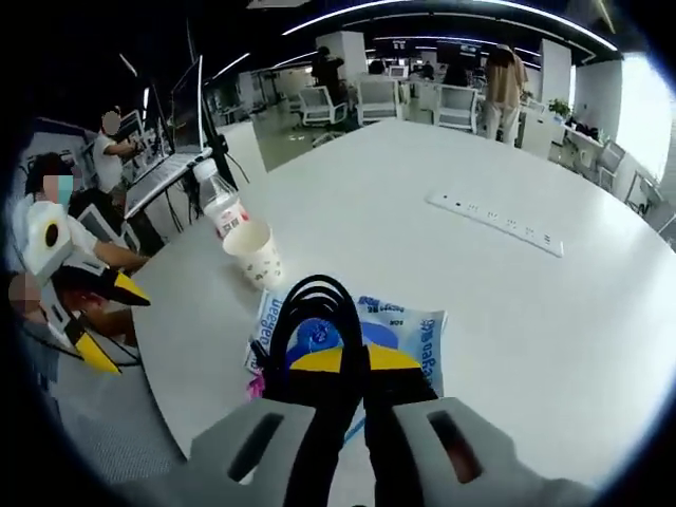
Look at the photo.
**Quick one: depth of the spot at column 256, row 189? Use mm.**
536

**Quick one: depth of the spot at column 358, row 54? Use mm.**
2989

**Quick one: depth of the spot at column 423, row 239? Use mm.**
335

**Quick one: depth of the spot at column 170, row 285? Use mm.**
321

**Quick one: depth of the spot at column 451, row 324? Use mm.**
229

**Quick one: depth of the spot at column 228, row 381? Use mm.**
200

